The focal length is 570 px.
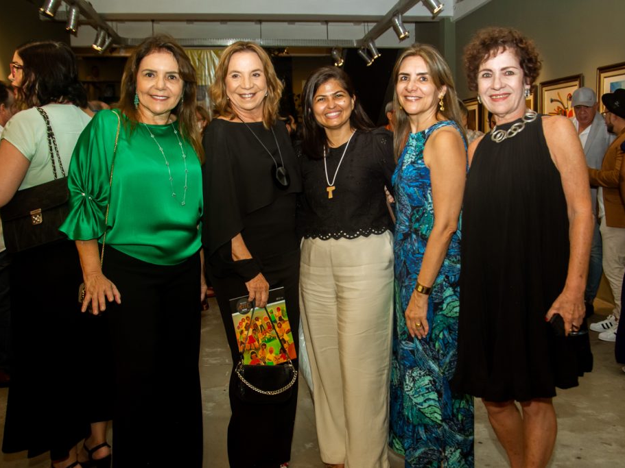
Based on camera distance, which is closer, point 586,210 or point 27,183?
point 586,210

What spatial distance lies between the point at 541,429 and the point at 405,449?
0.63 m

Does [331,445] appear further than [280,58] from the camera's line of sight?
No

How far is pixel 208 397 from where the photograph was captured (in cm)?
364

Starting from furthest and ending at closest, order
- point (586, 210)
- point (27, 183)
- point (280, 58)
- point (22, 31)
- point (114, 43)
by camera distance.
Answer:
point (280, 58) > point (114, 43) > point (22, 31) > point (27, 183) > point (586, 210)

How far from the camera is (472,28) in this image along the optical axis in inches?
325

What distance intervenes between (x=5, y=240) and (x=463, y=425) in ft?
6.73

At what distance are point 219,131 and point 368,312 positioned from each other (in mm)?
986

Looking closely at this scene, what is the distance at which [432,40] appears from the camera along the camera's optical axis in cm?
985

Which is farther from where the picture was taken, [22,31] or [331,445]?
[22,31]

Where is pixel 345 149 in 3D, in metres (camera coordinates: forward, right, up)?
(2.51, 0.15, 0.37)

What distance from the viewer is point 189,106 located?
7.67 feet

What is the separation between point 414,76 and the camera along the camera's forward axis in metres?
2.29

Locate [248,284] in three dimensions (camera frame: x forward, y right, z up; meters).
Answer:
(2.38, -0.27, -0.21)

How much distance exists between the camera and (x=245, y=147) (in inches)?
94.6

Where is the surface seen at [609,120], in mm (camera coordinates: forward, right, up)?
(4561, 2420, 922)

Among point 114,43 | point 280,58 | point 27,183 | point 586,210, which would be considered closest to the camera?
point 586,210

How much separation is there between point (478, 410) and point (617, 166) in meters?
2.25

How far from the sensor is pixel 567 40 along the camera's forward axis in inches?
242

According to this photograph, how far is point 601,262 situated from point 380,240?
3444 mm

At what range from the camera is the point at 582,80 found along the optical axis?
594 centimetres

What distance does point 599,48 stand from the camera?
565cm

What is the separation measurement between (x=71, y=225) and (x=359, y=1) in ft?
26.8
